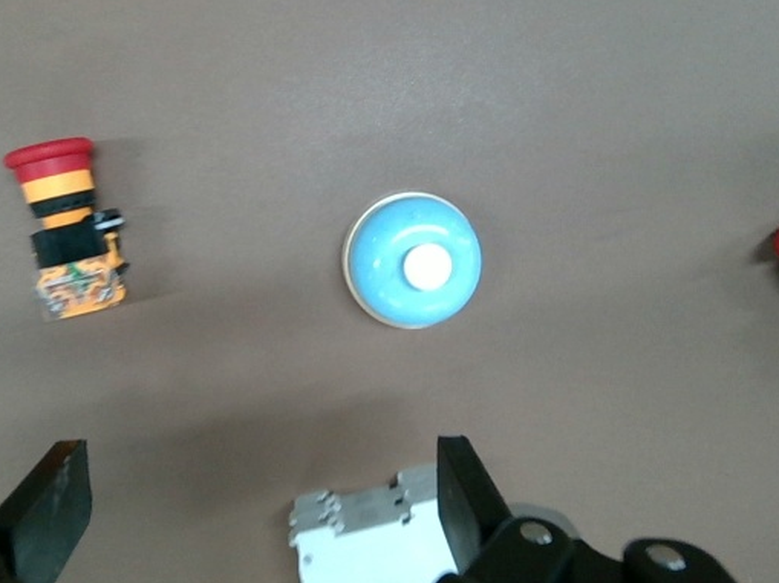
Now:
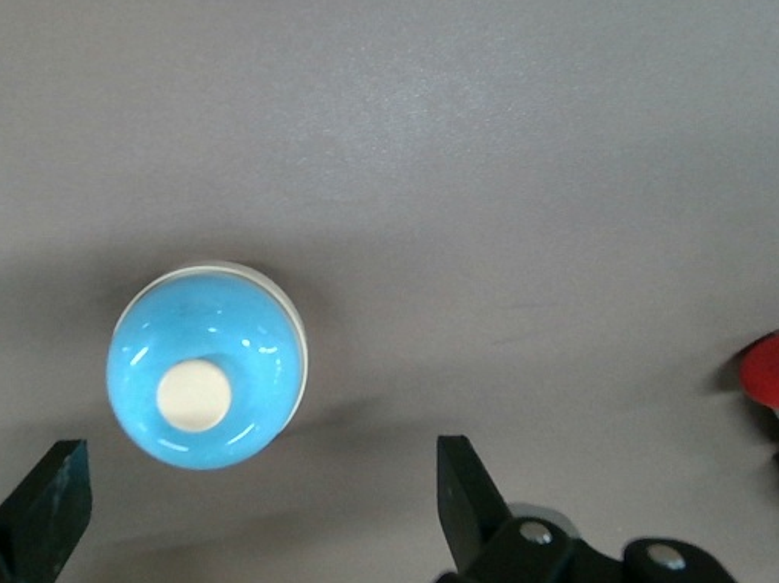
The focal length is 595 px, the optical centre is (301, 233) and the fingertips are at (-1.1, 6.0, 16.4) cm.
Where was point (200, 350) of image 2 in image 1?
[426, 239]
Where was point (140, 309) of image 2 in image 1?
[377, 220]
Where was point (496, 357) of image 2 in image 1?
[602, 247]
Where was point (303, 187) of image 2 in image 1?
[462, 138]
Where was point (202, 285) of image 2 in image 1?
[414, 201]
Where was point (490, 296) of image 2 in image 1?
[595, 204]
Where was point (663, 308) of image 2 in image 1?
[716, 206]
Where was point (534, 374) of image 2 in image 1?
[629, 257]
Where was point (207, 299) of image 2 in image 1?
[422, 208]
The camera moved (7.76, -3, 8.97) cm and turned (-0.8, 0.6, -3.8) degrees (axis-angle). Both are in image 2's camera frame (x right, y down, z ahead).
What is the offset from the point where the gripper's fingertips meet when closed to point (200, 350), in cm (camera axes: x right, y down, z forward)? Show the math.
Same point in image 1: (426, 239)
Lens distortion: small
With the camera's turn undone = (426, 239) rotated by (0.8, -0.6, 3.8) degrees = (419, 239)
Parallax in x = 419 − 200 = 219 px
Pixels from centre = 419 − 301 = 118 px
Depth = (focal length × move right − pixels from centre × move ahead) ÷ parallax = (595 × 7.76 − 118 × 8.97) ÷ 219 = (4617.2 − 1058.46) ÷ 219 = 3558.74 ÷ 219 = 16.2 cm
Right of the camera = (x − centre x) × depth ÷ focal length = (200 − 301) × 16.2 ÷ 595 = -2.7 cm
Down from the camera = (y − centre y) × depth ÷ focal length = (350 − 233) × 16.2 ÷ 595 = 3.2 cm
Offset = (right, down, depth) − fingertips = (-2.7, 3.2, 16.2) − (-1.1, 6.0, 16.4) = (-1.6, -2.8, -0.2) cm
Between the fingers? no
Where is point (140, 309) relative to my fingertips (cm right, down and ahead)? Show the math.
Same point in image 1: (377, 220)
Lens distortion: small
With the camera's turn undone = (377, 220) rotated by (0.8, -0.6, 3.8) degrees = (372, 217)
Parallax in x = 372 − 140 = 232 px
Pixels from centre = 372 − 301 = 71 px
Depth = (focal length × move right − pixels from centre × move ahead) ÷ parallax = (595 × 7.76 − 71 × 8.97) ÷ 232 = (4617.2 − 636.87) ÷ 232 = 3980.33 ÷ 232 = 17.2 cm
Right of the camera = (x − centre x) × depth ÷ focal length = (140 − 301) × 17.2 ÷ 595 = -4.7 cm
Down from the camera = (y − centre y) × depth ÷ focal length = (309 − 233) × 17.2 ÷ 595 = 2.2 cm
Offset = (right, down, depth) − fingertips = (-4.7, 2.2, 17.2) − (-1.1, 6.0, 16.4) = (-3.6, -3.8, 0.8) cm
Between the fingers? no
